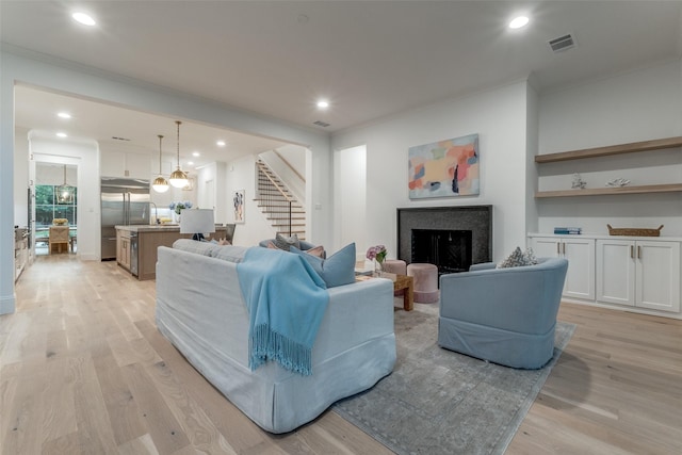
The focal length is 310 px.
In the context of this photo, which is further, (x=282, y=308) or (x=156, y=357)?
(x=156, y=357)

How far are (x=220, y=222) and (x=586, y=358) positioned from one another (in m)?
9.74

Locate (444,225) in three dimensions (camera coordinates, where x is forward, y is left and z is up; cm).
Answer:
(453, -154, 3)

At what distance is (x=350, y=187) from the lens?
7.86m

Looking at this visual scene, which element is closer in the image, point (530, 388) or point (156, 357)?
point (530, 388)

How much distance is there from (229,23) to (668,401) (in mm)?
4298

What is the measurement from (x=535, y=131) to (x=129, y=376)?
5.19 m

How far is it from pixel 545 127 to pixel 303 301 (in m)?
4.49

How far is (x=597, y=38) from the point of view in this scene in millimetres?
3100

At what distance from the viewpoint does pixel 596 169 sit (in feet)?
13.0

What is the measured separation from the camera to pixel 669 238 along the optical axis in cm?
323

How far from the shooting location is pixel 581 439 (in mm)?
1485

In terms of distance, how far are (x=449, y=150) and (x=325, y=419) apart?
4015 millimetres

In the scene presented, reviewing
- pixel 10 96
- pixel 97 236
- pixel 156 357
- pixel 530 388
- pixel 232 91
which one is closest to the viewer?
pixel 530 388

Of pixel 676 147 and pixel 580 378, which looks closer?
pixel 580 378

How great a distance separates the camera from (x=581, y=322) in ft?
10.3

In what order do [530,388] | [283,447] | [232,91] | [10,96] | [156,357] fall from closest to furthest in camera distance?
[283,447] < [530,388] < [156,357] < [10,96] < [232,91]

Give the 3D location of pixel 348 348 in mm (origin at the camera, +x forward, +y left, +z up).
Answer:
(1796, -47, -715)

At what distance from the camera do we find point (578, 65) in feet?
11.9

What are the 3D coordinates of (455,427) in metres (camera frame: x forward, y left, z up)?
(1.56, -0.59, -1.02)

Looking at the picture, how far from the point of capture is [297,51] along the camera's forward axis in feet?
10.8

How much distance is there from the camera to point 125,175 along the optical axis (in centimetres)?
778

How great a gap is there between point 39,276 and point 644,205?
8.98 metres
